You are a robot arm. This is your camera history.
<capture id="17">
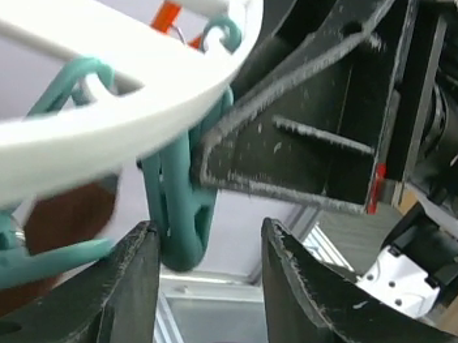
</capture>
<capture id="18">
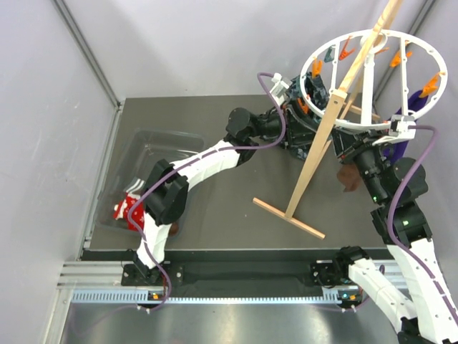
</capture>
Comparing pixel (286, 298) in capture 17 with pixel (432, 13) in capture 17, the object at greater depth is pixel (432, 13) in capture 17.
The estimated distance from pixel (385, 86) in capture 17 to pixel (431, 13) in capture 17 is 40 mm.
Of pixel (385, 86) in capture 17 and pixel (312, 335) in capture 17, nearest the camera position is pixel (312, 335) in capture 17.
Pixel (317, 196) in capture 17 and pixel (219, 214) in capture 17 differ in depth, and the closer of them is pixel (317, 196) in capture 17.
